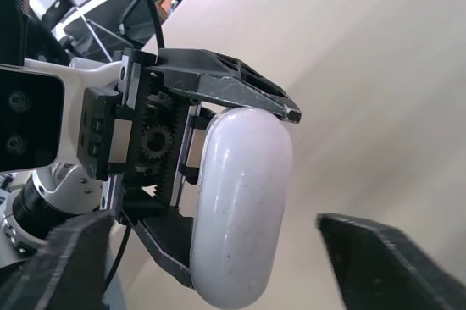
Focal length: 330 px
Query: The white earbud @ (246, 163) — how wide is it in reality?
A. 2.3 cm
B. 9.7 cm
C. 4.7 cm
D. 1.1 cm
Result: A
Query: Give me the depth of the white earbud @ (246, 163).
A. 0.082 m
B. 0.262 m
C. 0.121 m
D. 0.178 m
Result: A
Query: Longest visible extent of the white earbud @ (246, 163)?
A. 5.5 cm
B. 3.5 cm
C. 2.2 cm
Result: A
